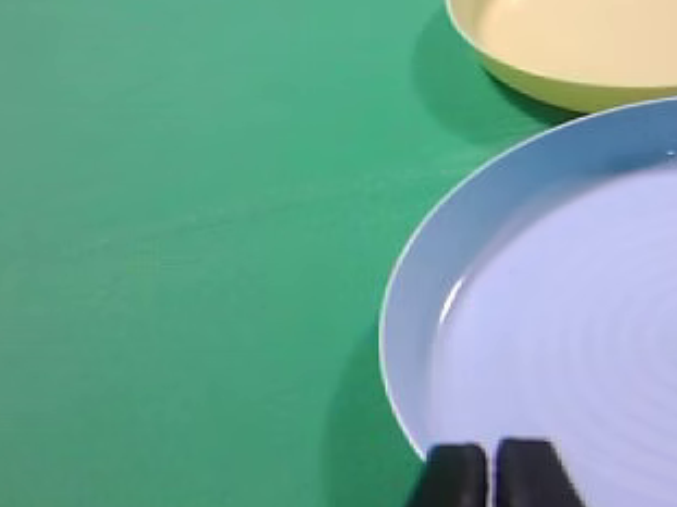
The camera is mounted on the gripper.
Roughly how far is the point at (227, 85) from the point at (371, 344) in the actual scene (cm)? 19.2 cm
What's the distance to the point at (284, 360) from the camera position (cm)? 34.9 cm
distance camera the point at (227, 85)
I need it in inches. 19.4 in
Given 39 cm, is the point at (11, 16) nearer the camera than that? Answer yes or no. no
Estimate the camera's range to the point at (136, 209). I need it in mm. 433 mm
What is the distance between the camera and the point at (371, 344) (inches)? 13.6 in
